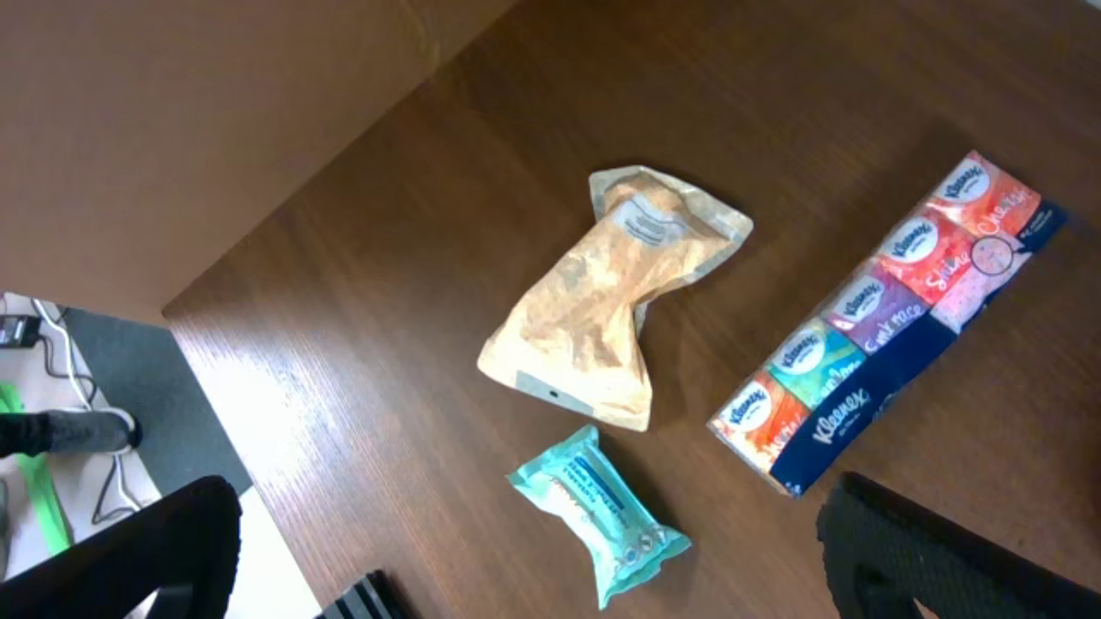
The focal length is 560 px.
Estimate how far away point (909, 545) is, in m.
0.07
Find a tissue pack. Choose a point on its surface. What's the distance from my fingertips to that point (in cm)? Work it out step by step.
Where the fingertips would meet: at (546, 508), depth ≈ 9.5 cm
Tissue pack: at (886, 318), depth ≈ 37.4 cm
Forward = object depth - fingertip depth = 37.4 - 9.5 = 27.9 cm
Right of the fingertips ≈ 22.7 cm
Down from the fingertips ≈ -2.8 cm
Distance = √(forward² + right² + down²) = √(27.9² + 22.7² + (-2.8)²) = 36.1 cm
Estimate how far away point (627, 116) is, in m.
0.51
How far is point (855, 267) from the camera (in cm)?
43.7
